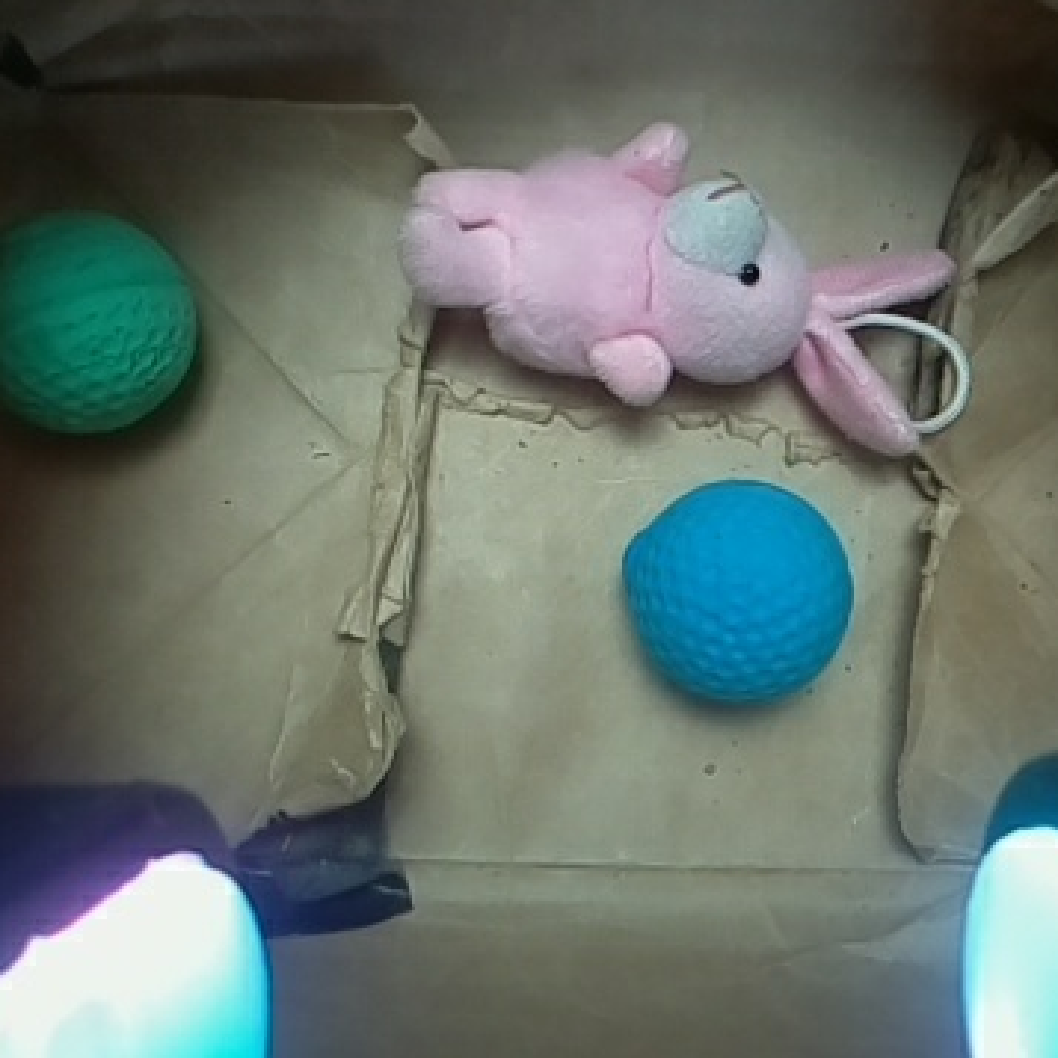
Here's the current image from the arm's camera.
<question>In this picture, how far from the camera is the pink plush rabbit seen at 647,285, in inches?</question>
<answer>approximately 7.1 in</answer>
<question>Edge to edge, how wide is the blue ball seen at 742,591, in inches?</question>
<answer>approximately 1.6 in</answer>
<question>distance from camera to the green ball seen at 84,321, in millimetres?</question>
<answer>approximately 170 mm</answer>
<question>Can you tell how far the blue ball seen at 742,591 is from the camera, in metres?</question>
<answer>approximately 0.174 m</answer>
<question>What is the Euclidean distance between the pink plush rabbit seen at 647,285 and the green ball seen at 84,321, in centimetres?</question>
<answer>approximately 10.1 cm</answer>
